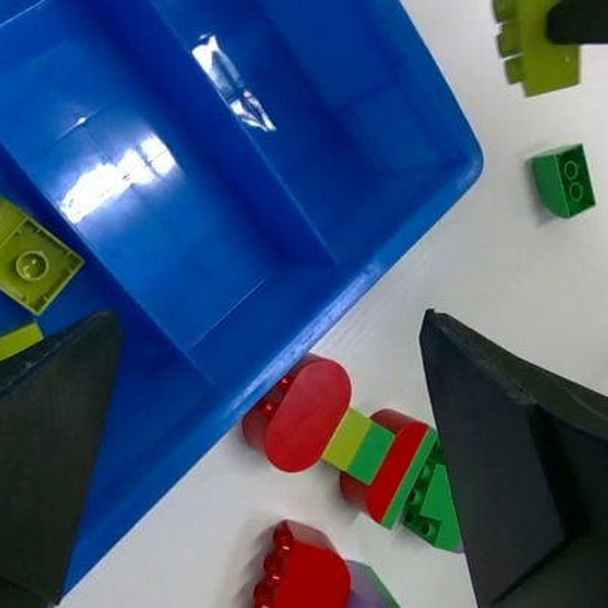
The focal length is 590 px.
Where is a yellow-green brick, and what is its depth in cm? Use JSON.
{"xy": [353, 428], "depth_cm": 32.3}
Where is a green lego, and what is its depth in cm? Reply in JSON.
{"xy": [6, 246], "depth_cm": 24.9}
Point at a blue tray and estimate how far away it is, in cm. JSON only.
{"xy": [194, 79], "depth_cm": 25.9}
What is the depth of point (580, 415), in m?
0.079
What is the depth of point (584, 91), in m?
0.448
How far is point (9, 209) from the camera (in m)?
0.249
